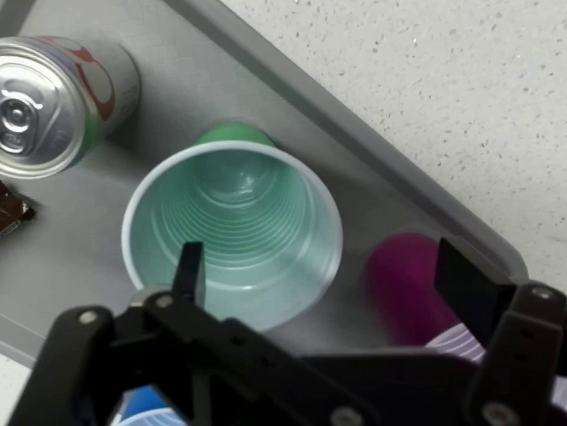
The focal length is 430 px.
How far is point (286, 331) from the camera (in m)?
0.345
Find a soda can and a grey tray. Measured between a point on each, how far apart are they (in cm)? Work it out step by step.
Soda can: at (34, 109), depth ~ 17.0 cm
Grey tray: at (77, 236), depth ~ 31.4 cm
Offset in the image plane ~ 6.8 cm
Depth offset = 31.4 - 17.0 = 14.4 cm
Distance = sqrt(offset in the image plane**2 + depth offset**2) = sqrt(6.8**2 + 14.4**2) = 15.9 cm
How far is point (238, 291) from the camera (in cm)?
22.3
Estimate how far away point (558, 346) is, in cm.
8.8
